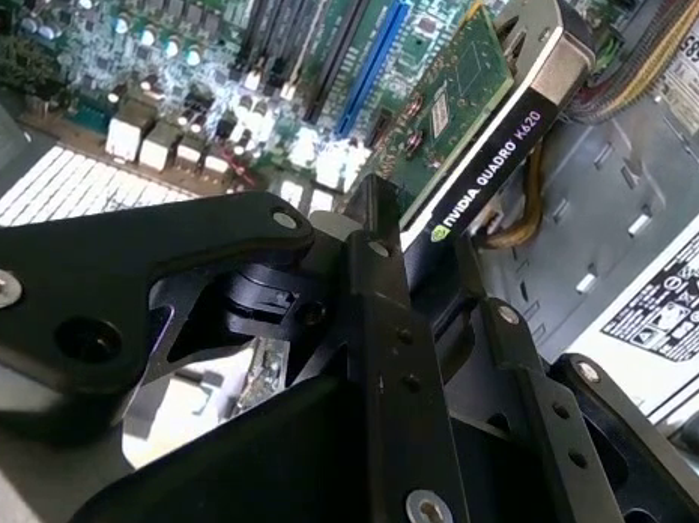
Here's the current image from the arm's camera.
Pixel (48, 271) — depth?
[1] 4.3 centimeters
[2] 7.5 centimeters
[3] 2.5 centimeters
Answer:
[2] 7.5 centimeters
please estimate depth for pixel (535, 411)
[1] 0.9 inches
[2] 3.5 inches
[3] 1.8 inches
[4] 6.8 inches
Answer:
[2] 3.5 inches
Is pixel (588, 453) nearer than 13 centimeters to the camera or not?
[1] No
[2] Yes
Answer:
[2] Yes
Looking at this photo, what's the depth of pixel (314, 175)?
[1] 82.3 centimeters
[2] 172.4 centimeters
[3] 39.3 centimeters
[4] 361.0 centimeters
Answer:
[3] 39.3 centimeters
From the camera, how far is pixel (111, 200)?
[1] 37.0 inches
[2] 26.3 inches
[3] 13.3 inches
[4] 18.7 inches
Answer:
[3] 13.3 inches
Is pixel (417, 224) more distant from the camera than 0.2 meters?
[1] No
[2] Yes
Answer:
[1] No
